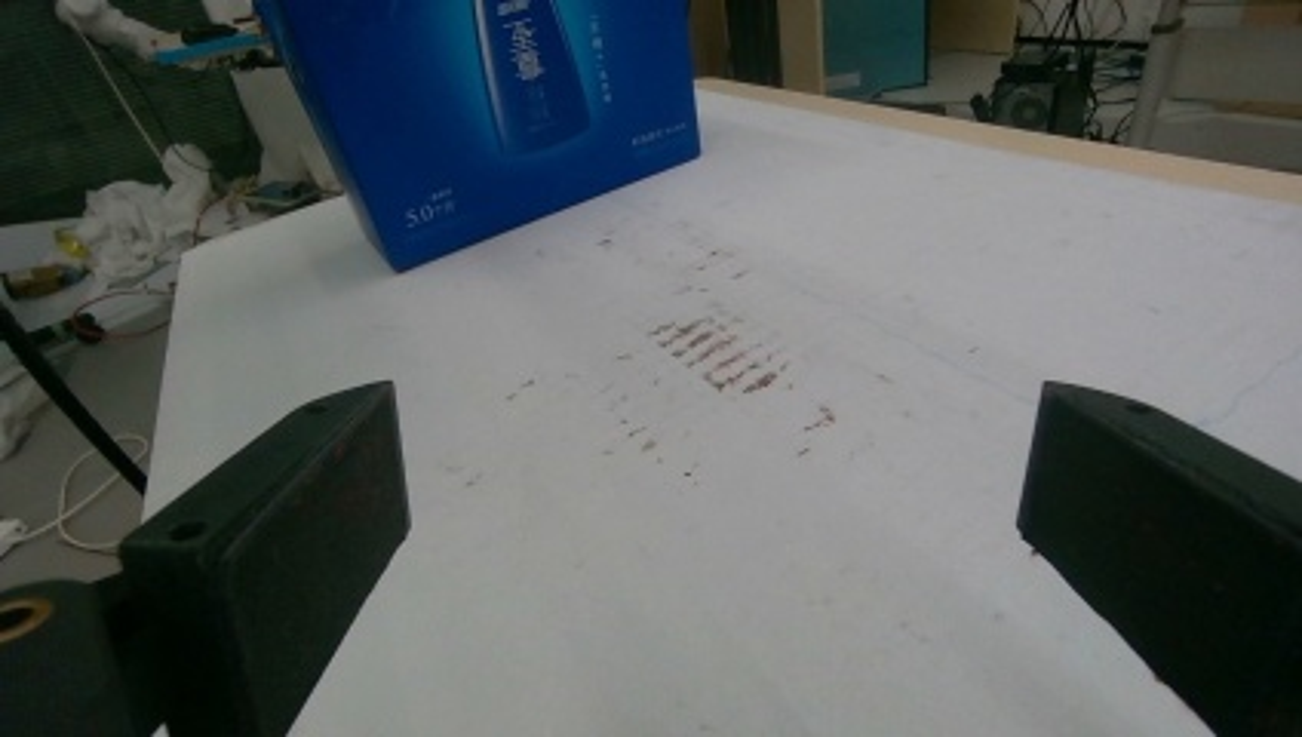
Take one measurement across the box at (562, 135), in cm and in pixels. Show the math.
Actual span ≈ 25.9 cm
Edge pixels: (320, 135), (698, 135)
Span in pixels = 698 − 320 = 378 px
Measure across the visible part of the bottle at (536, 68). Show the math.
Actual span ≈ 5.8 cm
Edge pixels: (485, 80), (572, 60)
Span in pixels = √((572 − 485)² + (80 − 60)²) = 89 px
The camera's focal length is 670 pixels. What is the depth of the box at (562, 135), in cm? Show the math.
Distance from the camera = focal length × actual span / span in pixels = 670 × 25.9 / 378 = 45.9 cm
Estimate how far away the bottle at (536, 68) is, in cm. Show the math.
Distance from the camera = focal length × actual span / span in pixels = 670 × 5.8 / 89 = 43.7 cm
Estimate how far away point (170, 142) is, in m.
2.93
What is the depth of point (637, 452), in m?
0.25
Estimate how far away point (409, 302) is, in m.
0.40
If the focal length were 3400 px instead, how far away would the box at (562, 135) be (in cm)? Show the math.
Distance from the camera = focal length × actual span / span in pixels = 3400 × 25.9 / 378 = 233.0 cm
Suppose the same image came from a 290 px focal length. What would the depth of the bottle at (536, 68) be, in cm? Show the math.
Distance from the camera = focal length × actual span / span in pixels = 290 × 5.8 / 89 = 18.9 cm
